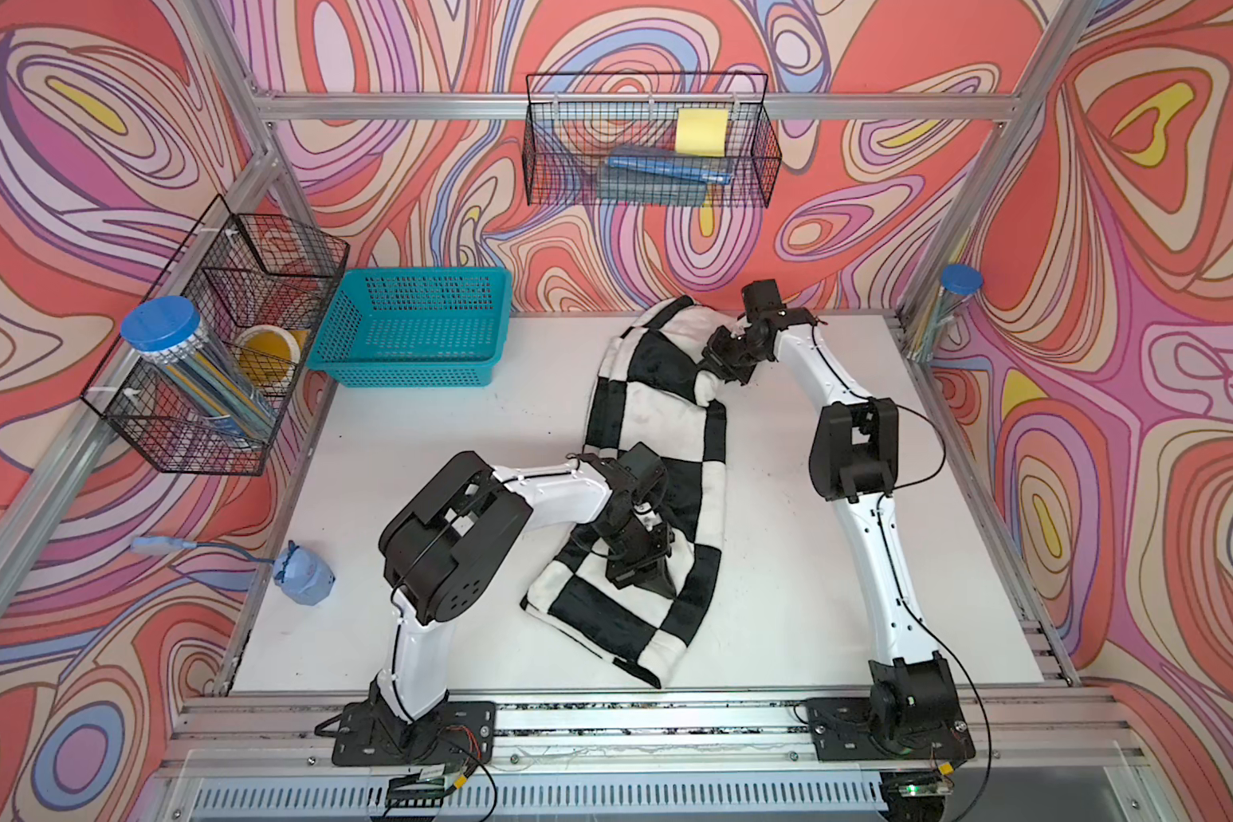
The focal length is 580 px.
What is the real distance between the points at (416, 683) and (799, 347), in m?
0.634
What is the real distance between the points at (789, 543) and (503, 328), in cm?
61.0
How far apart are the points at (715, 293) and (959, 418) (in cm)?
51.9
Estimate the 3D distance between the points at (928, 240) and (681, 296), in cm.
48.8
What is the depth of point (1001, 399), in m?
0.985
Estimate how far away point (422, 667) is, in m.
0.587
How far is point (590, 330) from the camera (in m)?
1.261
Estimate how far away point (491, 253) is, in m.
1.155
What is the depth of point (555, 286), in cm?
121.3
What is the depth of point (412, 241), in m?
1.127
